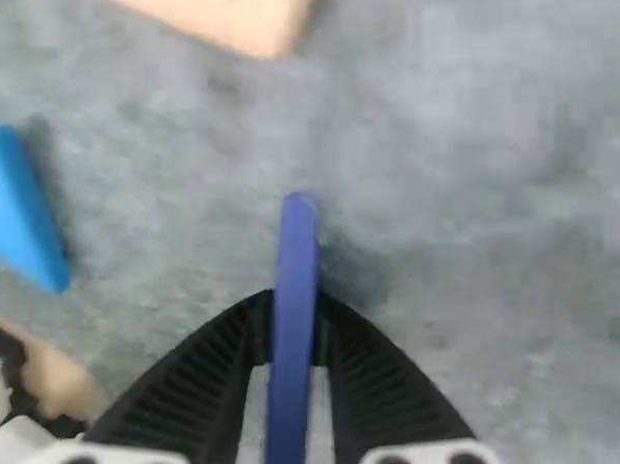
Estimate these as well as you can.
Pixel x=519, y=193 sits 10.3 centimetres from the camera.
The camera is separated from pixel x=557, y=119 by 9.4 centimetres.
The Euclidean distance from pixel x=365, y=246 to pixel x=459, y=390 measures 5.5 centimetres.
The Euclidean distance from pixel x=519, y=193 to pixel x=12, y=51 measures 11.5 centimetres.
The photo places pixel x=443, y=318 at a depth of 12.3 centimetres.
